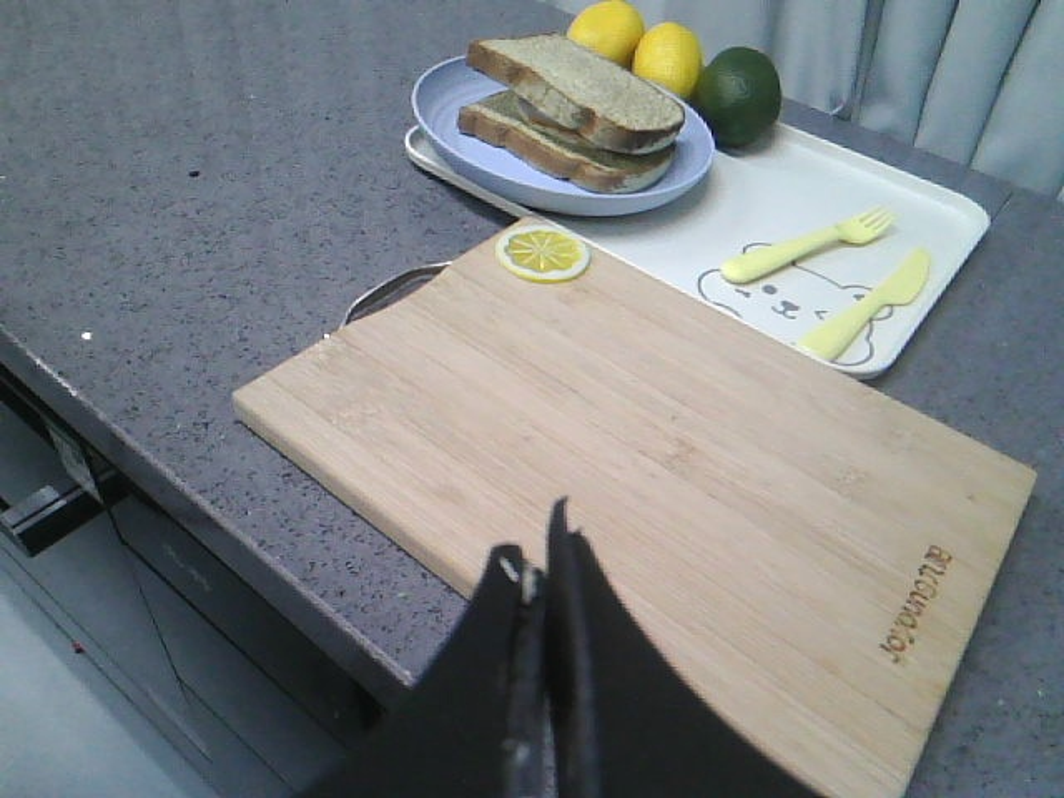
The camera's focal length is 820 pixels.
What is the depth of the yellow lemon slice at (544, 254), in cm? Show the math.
Real size ≈ 5.8 cm
Endpoints: (497, 241), (586, 266)
Size in pixels = √((586 − 497)² + (266 − 241)²) = 92 px
Distance = focal length × real size ÷ size in pixels = 820 × 5.8 ÷ 92 = 51.7 cm
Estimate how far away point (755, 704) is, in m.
0.310
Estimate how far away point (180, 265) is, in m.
0.488
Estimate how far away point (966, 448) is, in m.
0.422
